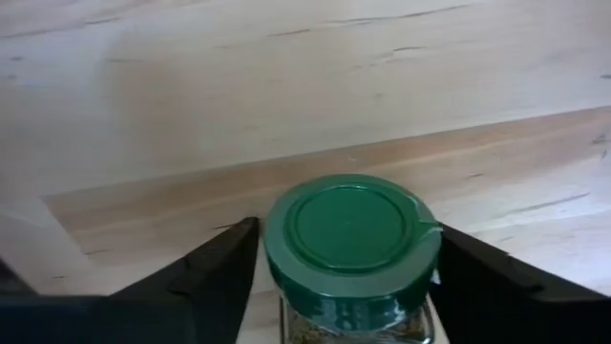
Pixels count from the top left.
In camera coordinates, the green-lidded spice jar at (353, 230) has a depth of 7.8cm.
